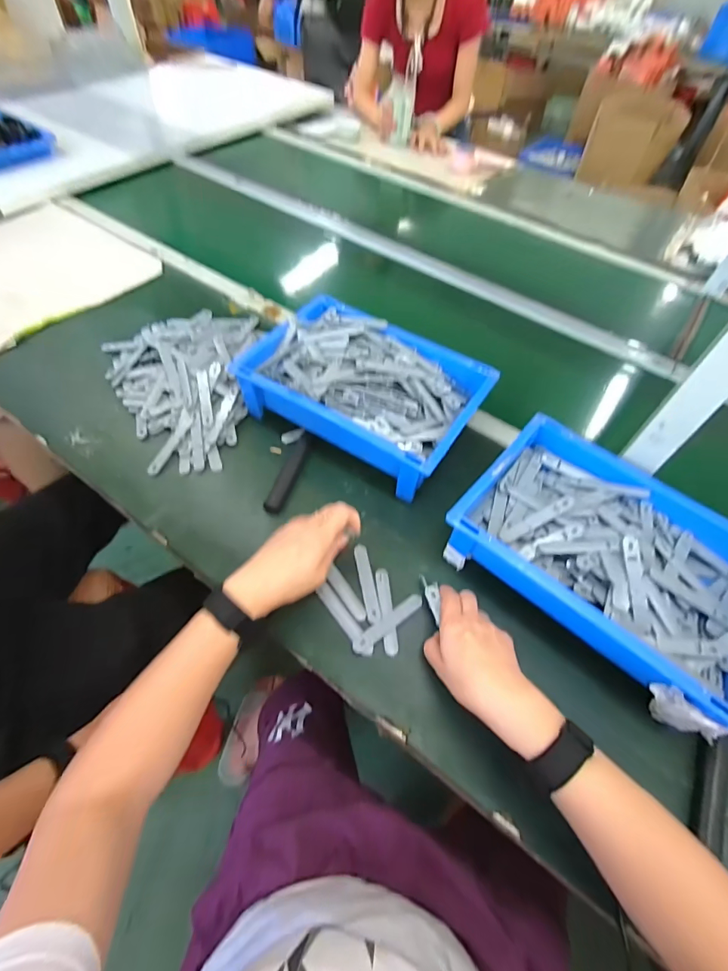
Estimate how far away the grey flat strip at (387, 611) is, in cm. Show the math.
Edges: (381, 568), (392, 656)
Physical size ~ 9.9 cm
Size in pixels = sqrt((392 - 381)**2 + (656 - 568)**2) = 89 px
Focal length ~ 420 px
Distance from the camera = focal length * physical size / size in pixels = 420 * 9.9 / 89 = 46.7 cm
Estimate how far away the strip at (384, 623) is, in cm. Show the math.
Edges: (355, 653), (418, 594)
Physical size ~ 9.3 cm
Size in pixels = sqrt((418 - 355)**2 + (653 - 594)**2) = 86 px
Distance from the camera = focal length * physical size / size in pixels = 420 * 9.3 / 86 = 45.4 cm
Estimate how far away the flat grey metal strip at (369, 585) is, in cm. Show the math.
Edges: (359, 544), (375, 623)
Physical size ~ 9.3 cm
Size in pixels = sqrt((375 - 359)**2 + (623 - 544)**2) = 81 px
Distance from the camera = focal length * physical size / size in pixels = 420 * 9.3 / 81 = 48.2 cm
